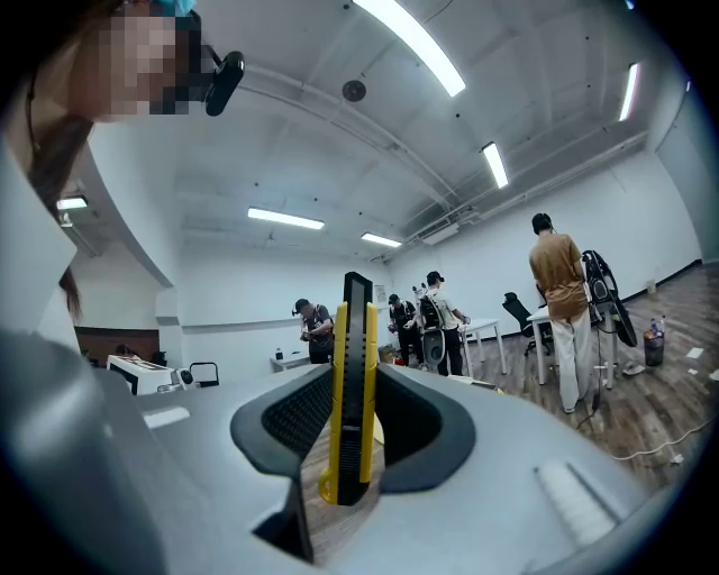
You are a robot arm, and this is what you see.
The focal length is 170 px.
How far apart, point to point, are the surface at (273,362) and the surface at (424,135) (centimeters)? I'd say 442.7 centimeters.
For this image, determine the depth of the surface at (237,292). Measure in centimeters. Looks like 268.4 centimeters.
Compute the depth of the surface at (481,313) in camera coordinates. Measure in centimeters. Somewhere near 320.0 centimeters.
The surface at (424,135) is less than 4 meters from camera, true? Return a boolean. true
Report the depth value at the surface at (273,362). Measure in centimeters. Close to 273.1 centimeters.
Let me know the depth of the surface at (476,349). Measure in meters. Looks like 2.744 meters.
